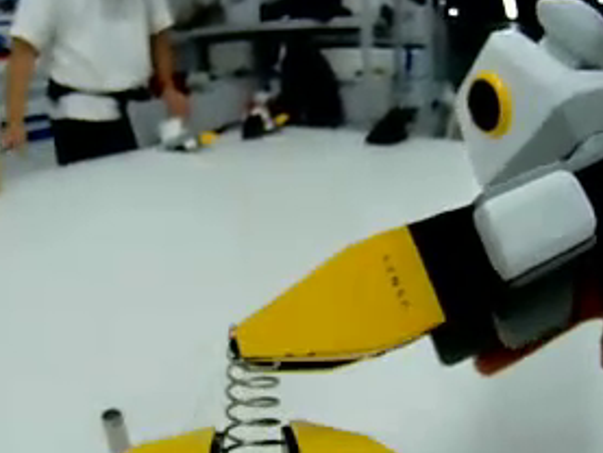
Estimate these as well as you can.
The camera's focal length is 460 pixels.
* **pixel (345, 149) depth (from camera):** 134 cm
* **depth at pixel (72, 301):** 43 cm
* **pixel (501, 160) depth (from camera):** 18 cm
